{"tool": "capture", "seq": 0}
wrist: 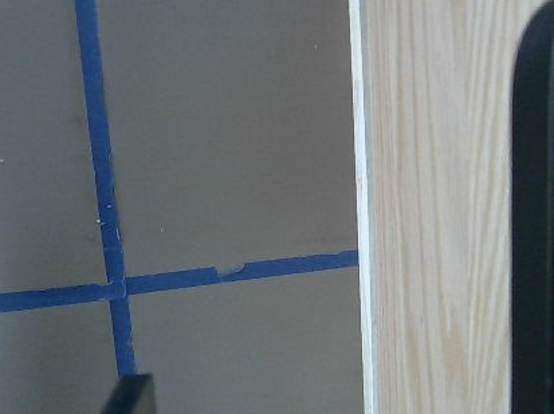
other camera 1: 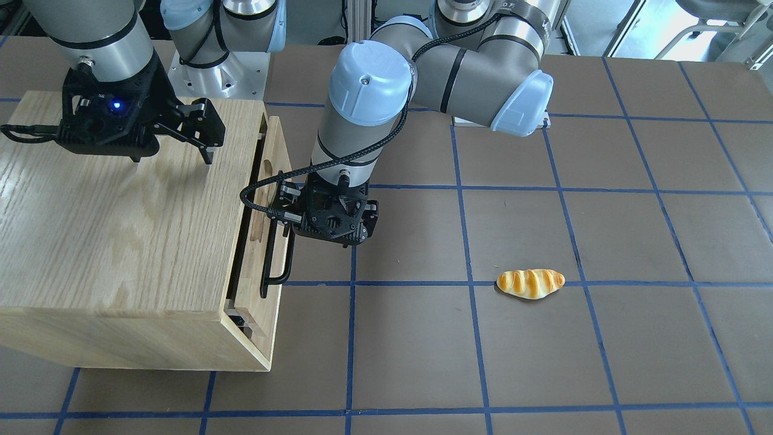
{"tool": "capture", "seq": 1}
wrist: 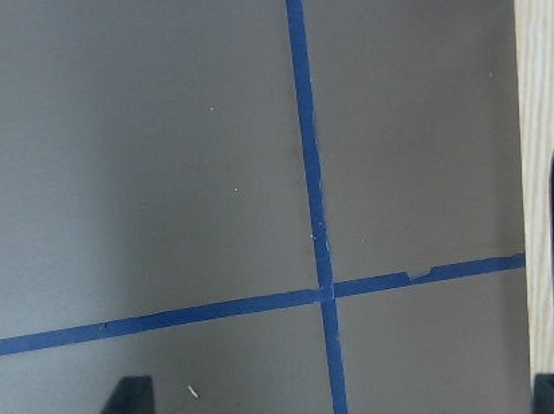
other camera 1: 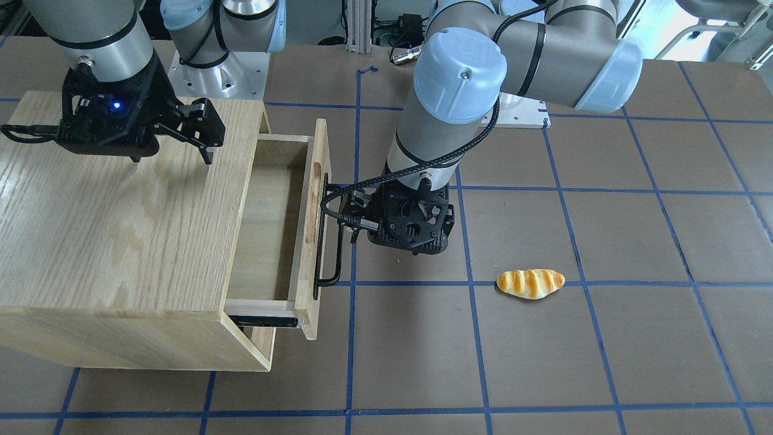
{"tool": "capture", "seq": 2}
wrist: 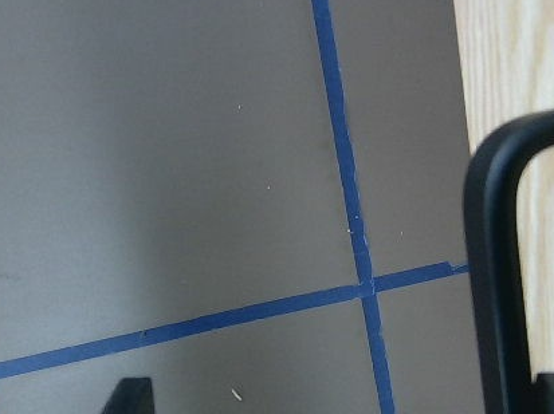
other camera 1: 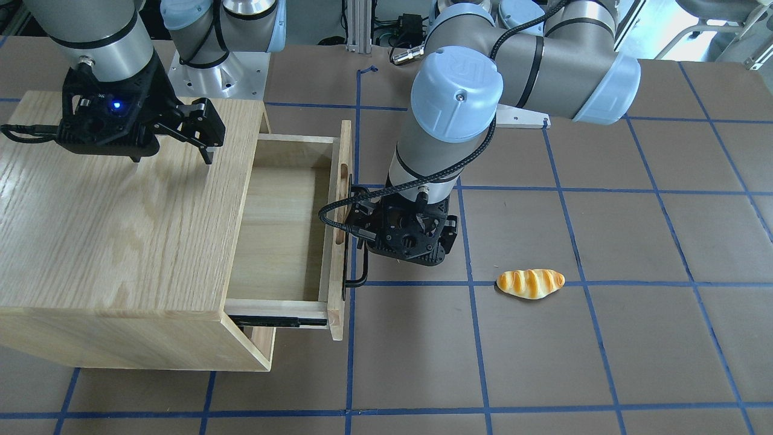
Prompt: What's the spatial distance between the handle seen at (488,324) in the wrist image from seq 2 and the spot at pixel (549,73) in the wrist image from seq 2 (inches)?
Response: 3.7

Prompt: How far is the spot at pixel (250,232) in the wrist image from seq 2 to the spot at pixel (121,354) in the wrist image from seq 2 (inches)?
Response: 4.1

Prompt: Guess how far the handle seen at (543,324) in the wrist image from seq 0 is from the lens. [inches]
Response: 4.7

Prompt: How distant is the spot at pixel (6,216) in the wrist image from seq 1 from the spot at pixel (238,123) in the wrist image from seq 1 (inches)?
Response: 5.6

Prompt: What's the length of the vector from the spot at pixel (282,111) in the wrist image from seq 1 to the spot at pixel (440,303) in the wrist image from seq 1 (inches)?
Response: 6.2

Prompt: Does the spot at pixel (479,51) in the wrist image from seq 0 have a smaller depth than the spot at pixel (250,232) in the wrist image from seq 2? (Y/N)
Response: Y.

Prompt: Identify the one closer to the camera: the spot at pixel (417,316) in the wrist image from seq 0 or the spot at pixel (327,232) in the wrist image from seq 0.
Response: spot at pixel (417,316) in the wrist image from seq 0

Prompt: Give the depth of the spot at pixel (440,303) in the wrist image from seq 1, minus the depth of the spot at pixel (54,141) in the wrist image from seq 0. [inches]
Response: 3.1

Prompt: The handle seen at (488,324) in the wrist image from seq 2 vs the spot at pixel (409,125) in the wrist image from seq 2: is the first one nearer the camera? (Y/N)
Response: Y.

